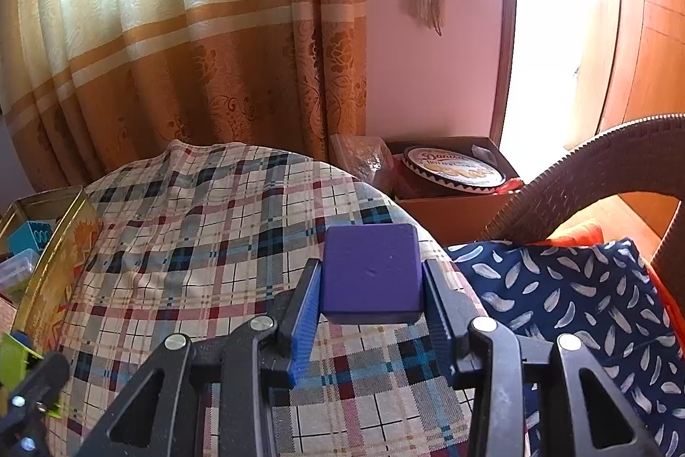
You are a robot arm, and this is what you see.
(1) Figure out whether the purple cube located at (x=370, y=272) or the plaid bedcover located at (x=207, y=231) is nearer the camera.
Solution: That's the purple cube.
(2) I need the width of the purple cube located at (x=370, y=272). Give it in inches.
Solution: About 1.5 inches, judging by the image.
